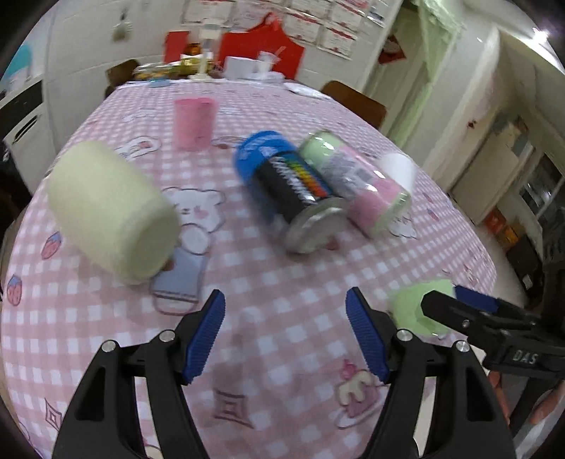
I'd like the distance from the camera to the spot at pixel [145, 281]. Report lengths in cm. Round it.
~13 cm.

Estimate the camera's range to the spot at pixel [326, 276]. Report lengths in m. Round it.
~0.19 m.

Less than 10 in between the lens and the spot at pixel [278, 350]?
Yes.

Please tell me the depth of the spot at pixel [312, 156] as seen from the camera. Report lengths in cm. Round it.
~24 cm.

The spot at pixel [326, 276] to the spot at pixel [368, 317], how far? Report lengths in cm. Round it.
~10 cm.

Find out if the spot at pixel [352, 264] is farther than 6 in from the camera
Yes.

